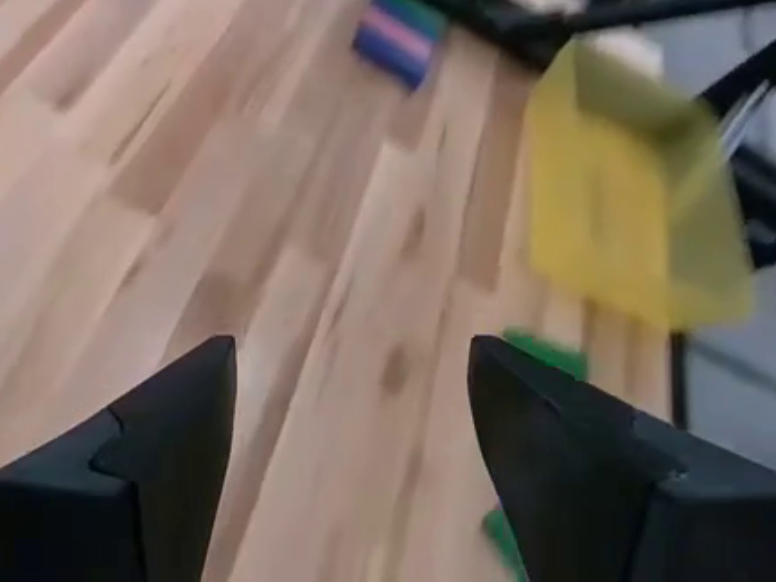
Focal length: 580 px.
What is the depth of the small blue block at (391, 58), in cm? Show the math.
True span: about 7.4 cm
Endpoints: (356, 37), (423, 78)
Span in the image = sqrt((423 - 356)^2 + (78 - 37)^2) = 79 px
Depth = focal length * true span / span in the image = 580 * 7.4 / 79 = 54.3 cm
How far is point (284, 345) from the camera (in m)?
0.39
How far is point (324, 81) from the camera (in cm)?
51.3
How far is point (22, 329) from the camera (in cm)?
33.8
